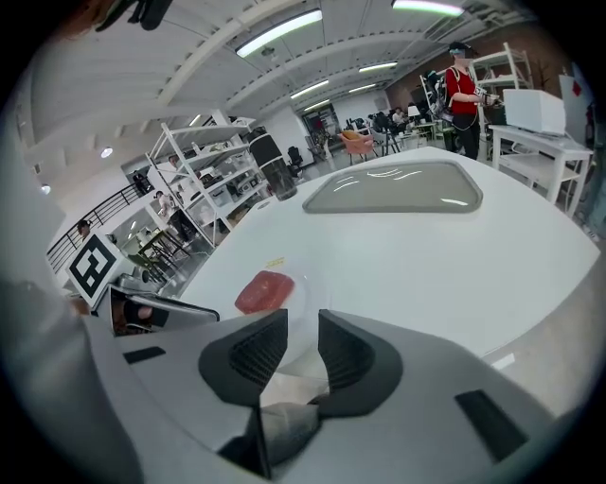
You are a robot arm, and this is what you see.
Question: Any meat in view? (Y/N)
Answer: Y

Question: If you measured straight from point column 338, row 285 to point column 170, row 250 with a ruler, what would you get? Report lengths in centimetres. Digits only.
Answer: 502.8

